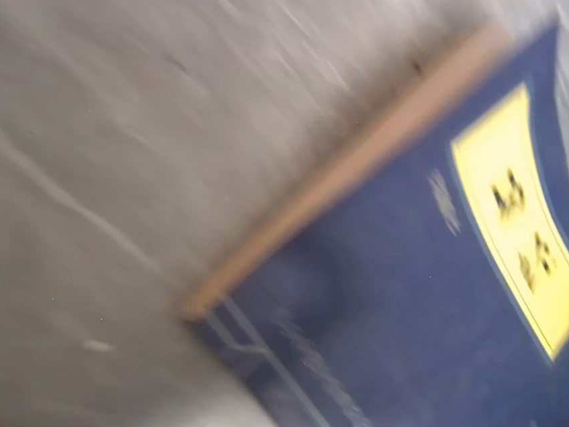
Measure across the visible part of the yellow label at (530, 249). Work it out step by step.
Physical span ≈ 8.6 cm
Opposite edges: (487, 113), (561, 346)
Span in the image = √((561 - 487)² + (346 - 113)²) = 244 px
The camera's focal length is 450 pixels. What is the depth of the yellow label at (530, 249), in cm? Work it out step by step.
Depth = focal length · physical span / span in the image = 450 · 8.6 / 244 = 15.9 cm
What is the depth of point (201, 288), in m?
0.121
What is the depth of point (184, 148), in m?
0.119
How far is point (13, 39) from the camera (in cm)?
10.2
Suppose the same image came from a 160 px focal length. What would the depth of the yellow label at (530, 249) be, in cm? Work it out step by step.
Depth = focal length · physical span / span in the image = 160 · 8.6 / 244 = 5.6 cm
